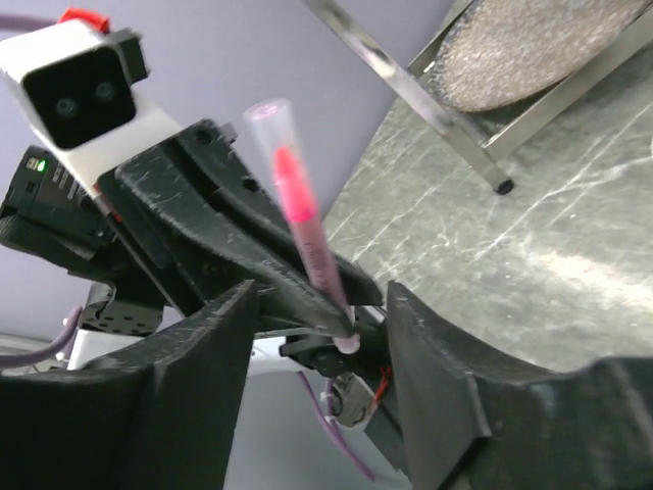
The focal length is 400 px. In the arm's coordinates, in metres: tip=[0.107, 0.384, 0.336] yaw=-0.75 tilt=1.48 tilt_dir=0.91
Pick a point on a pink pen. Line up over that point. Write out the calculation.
Pink pen: at (268, 117)
Spot straight below the gripper: (342, 301)
Gap right in the image: about 0.029 m (as if seen from straight overhead; perspective puts the point's pixel left of the landing spot)
Gap up in the image: about 0.031 m
Image right, in the arm's axes = (cos(yaw), sin(yaw)) = (cos(-0.75), sin(-0.75)) = (0.732, -0.682)
Image up, in the arm's axes = (-sin(yaw), cos(yaw)) = (0.682, 0.732)
Move = gap right * image right + gap up * image up = 0.029 * (0.732, -0.682) + 0.031 * (0.682, 0.732) = (0.042, 0.003) m
Goal = tip + move = (0.107, 0.384) + (0.042, 0.003) = (0.149, 0.387) m
Length of the move = sqrt(0.042^2 + 0.003^2) = 0.042 m
Lined up already (within 0.02 m)? 0.042 >= 0.02, so no
